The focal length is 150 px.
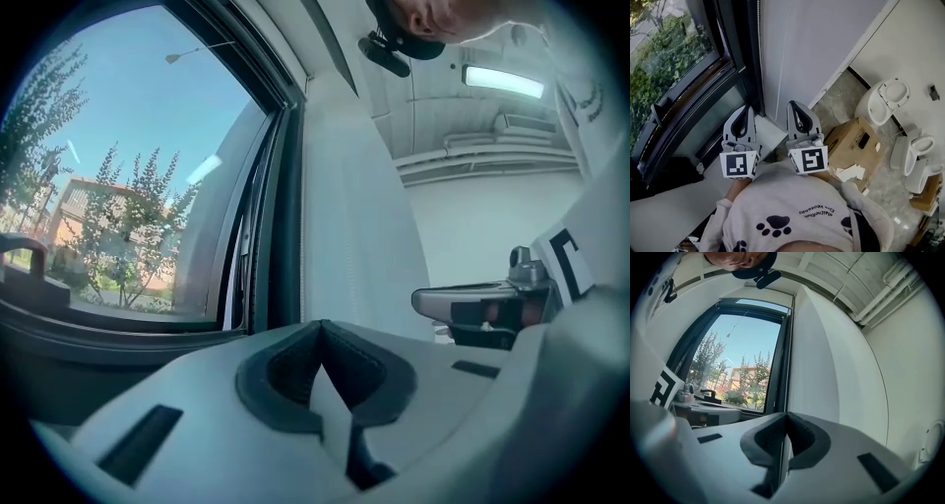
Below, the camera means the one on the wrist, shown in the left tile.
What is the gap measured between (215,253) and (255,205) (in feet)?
0.452

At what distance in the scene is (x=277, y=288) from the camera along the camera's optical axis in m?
0.263

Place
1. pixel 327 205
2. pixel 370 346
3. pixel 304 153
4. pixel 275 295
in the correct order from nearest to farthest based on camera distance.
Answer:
pixel 370 346
pixel 275 295
pixel 327 205
pixel 304 153

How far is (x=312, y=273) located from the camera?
0.282 meters

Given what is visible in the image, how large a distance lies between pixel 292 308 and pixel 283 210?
0.203m

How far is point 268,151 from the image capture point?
341 mm

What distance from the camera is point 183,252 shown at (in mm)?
219

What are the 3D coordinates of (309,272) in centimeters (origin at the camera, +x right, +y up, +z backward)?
(-1.4, -4.5, -28.6)

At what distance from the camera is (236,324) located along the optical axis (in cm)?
27.7

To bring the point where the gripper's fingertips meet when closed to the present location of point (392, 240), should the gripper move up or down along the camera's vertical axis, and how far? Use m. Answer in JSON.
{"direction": "up", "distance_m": 0.071}

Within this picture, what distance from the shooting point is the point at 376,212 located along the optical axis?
0.848 feet

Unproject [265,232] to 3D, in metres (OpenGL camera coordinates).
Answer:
(-0.095, 0.035, -0.272)

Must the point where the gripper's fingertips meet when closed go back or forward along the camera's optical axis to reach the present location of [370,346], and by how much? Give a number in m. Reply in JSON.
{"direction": "back", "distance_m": 0.042}

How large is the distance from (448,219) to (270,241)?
197.6 cm

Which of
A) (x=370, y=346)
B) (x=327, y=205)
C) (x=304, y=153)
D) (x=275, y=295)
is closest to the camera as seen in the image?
(x=370, y=346)

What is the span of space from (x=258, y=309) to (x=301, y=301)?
0.082 meters

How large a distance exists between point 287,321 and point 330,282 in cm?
10.0

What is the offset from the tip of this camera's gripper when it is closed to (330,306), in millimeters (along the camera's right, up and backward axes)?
(16, -45, -139)

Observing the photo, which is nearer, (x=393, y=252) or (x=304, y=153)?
(x=393, y=252)

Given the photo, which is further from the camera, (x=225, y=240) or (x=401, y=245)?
(x=225, y=240)

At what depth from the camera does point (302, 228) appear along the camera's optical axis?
0.323 metres

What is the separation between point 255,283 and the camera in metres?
0.236

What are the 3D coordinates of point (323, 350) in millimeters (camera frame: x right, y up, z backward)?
(5, -75, -99)

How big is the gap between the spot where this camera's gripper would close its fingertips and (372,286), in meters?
0.144

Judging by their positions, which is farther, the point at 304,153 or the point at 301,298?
the point at 304,153

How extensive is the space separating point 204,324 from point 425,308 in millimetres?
326

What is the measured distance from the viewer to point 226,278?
0.268m
